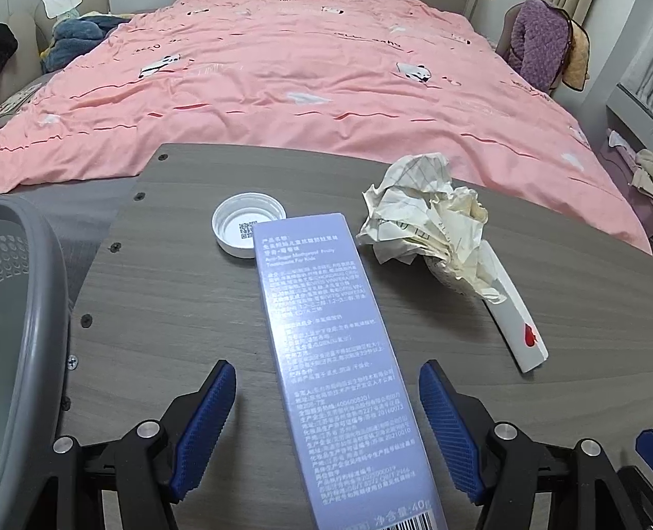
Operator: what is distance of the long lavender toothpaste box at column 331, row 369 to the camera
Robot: Estimated at 10.8cm.
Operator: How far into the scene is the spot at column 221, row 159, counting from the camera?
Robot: 21.1cm, roughly.
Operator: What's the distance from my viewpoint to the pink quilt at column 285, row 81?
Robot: The pink quilt at column 285, row 81 sits about 49.6cm away.
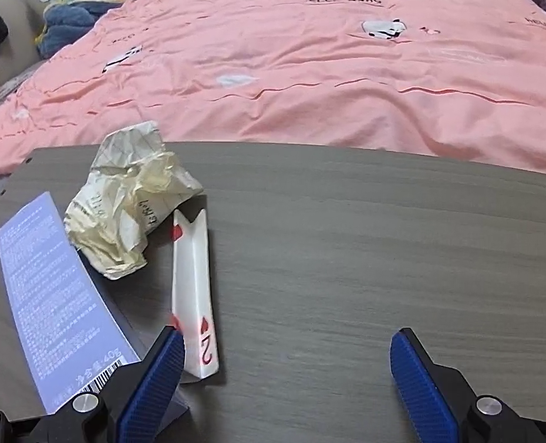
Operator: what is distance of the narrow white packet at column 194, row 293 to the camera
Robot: Estimated at 15.0cm.
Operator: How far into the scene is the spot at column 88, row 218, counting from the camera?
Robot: 16.0cm, roughly.
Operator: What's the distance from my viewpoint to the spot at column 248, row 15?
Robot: The spot at column 248, row 15 sits about 73.7cm away.
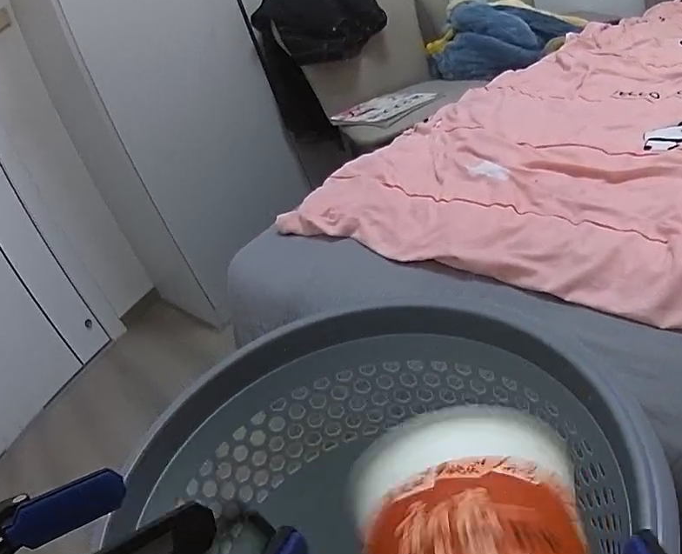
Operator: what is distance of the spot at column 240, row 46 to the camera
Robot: Estimated at 156.2cm.
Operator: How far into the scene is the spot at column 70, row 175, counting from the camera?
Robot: 182.0cm, roughly.
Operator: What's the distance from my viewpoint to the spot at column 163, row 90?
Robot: The spot at column 163, row 90 sits about 145.1cm away.
